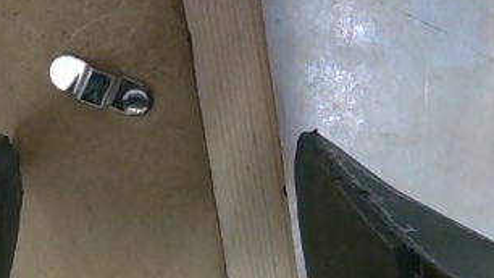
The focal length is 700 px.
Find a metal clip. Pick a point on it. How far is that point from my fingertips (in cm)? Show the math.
Where the fingertips would meet: at (157, 148), depth ~ 14.9 cm
Metal clip: at (107, 91), depth ~ 15.2 cm
Ahead = object depth - fingertip depth = 15.2 - 14.9 = 0.3 cm
Right of the fingertips ~ -1.1 cm
Down from the fingertips ~ -1.2 cm
Straight-line distance = sqrt(ahead**2 + right**2 + down**2) = sqrt(0.3**2 + (-1.1)**2 + (-1.2)**2) = 1.7 cm
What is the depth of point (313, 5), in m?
0.16
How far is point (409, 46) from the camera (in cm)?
15.9
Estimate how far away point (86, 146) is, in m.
0.16
